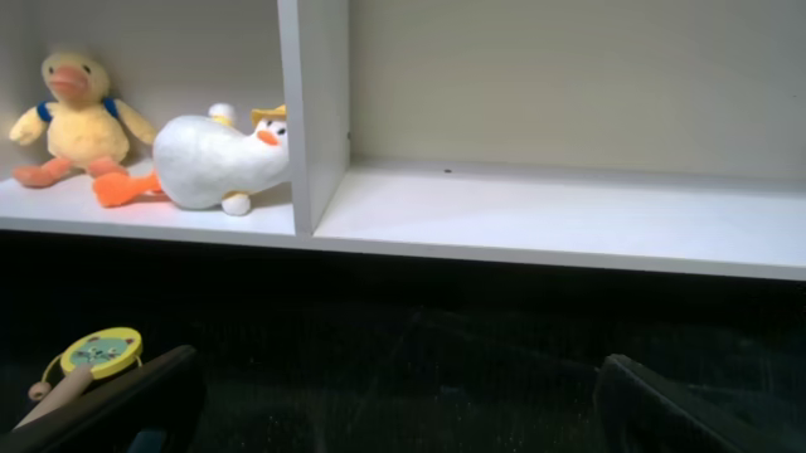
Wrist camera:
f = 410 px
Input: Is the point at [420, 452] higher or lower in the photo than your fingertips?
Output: lower
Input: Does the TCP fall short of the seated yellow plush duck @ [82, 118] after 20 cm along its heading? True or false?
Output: true
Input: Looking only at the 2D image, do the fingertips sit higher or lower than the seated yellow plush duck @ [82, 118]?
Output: lower
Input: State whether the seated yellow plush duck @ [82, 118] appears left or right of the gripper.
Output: left
